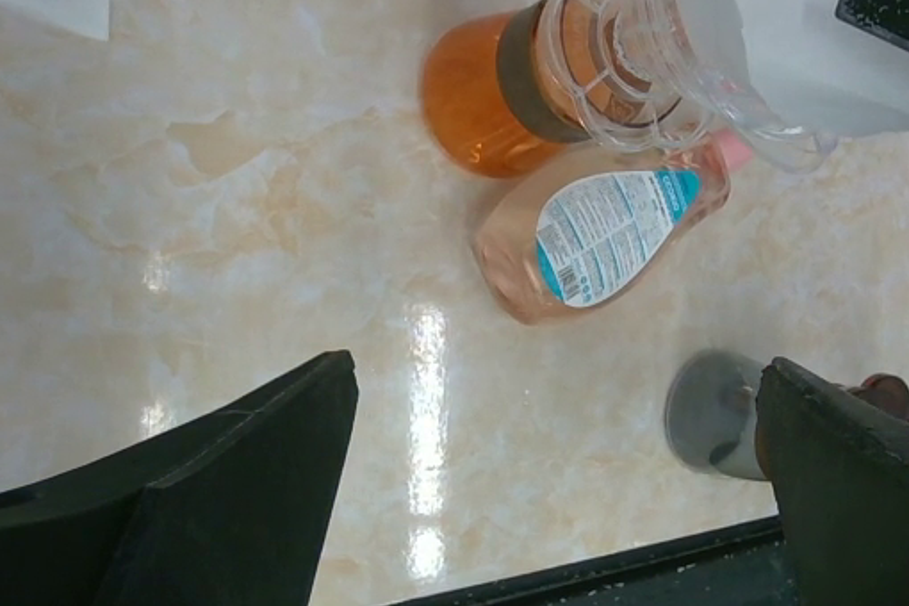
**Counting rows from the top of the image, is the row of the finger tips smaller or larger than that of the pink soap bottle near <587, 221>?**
larger

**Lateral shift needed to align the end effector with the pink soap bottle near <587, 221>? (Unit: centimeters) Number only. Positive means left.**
-1.9

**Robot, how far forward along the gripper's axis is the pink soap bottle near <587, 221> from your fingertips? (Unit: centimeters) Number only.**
19.4

